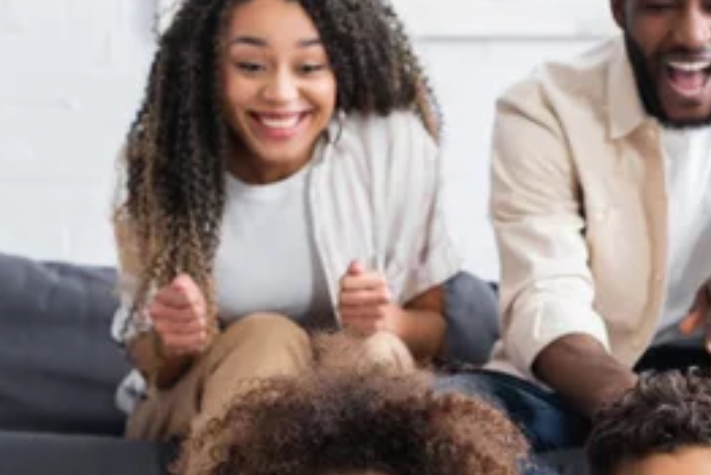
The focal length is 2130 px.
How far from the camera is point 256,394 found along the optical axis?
1.71 meters

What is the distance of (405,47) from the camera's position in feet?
8.31

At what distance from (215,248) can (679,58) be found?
56 cm

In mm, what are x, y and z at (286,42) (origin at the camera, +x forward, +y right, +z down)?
(2403, -76, -217)

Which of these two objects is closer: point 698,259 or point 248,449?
point 248,449

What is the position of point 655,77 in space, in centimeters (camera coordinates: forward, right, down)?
(234, 33, -18)

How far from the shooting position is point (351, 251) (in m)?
2.42

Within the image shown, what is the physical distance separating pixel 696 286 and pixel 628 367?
0.90 feet

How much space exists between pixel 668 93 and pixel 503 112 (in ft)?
0.69

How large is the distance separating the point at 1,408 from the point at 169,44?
24.7 inches

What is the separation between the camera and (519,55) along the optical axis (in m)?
3.64

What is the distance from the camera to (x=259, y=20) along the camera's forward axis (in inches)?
95.1

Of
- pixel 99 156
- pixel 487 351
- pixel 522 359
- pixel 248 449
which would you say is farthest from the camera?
pixel 99 156

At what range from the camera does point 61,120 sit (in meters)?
3.68

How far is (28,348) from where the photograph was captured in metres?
2.90

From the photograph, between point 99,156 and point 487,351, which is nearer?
point 487,351

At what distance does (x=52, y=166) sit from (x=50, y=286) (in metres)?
0.75

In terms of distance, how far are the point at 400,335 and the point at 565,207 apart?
0.23 m

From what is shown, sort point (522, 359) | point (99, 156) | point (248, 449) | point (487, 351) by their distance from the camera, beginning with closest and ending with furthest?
point (248, 449) → point (522, 359) → point (487, 351) → point (99, 156)

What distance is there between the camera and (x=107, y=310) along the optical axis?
2927 mm

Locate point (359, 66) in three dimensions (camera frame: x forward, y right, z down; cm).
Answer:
(246, 1, -20)

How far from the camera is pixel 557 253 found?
7.57ft
